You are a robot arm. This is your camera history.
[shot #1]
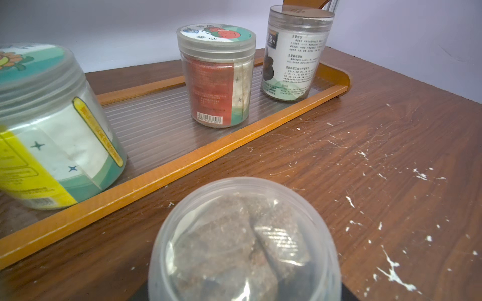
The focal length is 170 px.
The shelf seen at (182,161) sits 169 millimetres from the camera.
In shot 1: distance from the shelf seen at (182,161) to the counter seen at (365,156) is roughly 232 millimetres
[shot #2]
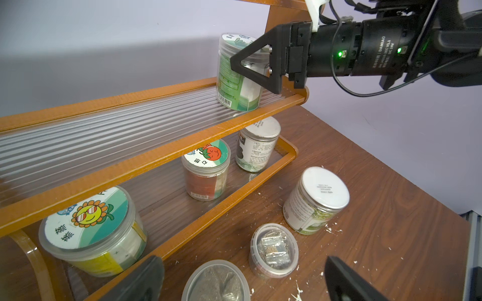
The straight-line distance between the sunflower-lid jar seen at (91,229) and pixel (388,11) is 386 millimetres.
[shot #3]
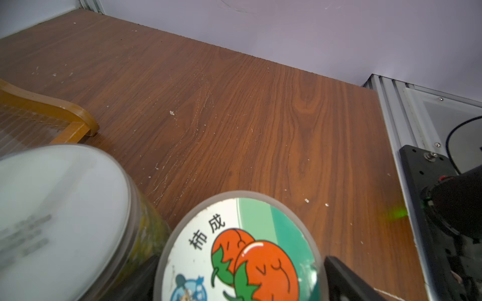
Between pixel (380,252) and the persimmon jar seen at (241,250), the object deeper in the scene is pixel (380,252).
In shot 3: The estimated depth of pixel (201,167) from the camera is 210 millimetres.
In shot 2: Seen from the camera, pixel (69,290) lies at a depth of 217 millimetres.
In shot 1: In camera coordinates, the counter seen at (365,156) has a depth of 226 millimetres.
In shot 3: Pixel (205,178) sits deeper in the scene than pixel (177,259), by 128 millimetres.
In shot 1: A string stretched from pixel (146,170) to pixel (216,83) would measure 114 millimetres.
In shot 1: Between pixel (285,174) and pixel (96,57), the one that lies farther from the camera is pixel (96,57).
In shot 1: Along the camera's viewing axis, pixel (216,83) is 182 millimetres out.
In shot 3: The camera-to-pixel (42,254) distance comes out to 67 millimetres.
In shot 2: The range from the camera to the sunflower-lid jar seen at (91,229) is 182 millimetres.
